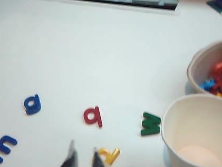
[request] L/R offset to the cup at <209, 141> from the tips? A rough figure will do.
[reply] 12 cm to the right, roughly.
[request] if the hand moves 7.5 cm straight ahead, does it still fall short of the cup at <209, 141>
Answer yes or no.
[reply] Yes
